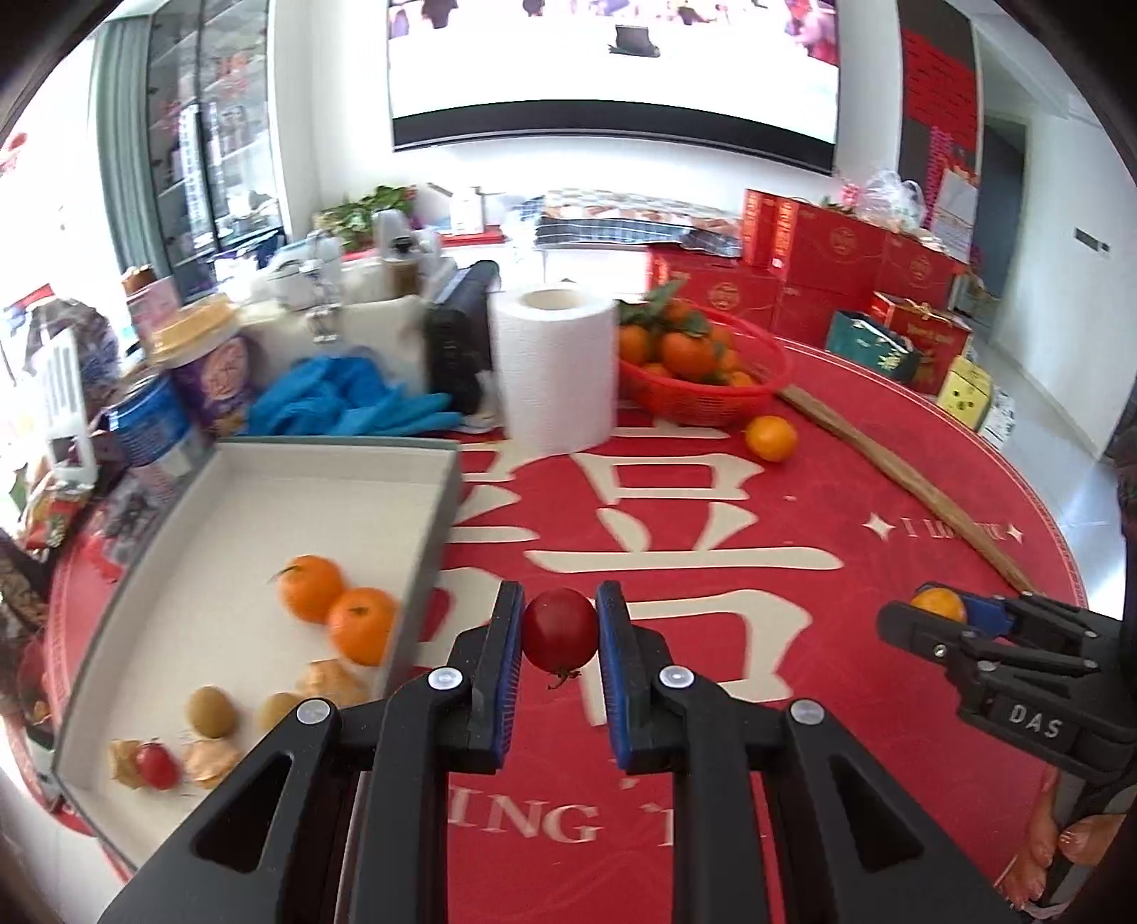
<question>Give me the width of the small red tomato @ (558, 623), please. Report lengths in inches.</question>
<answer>roughly 0.9 inches</answer>
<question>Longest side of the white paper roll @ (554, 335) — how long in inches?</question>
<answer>roughly 4.5 inches</answer>
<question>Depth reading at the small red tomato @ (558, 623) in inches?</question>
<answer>roughly 4.2 inches</answer>
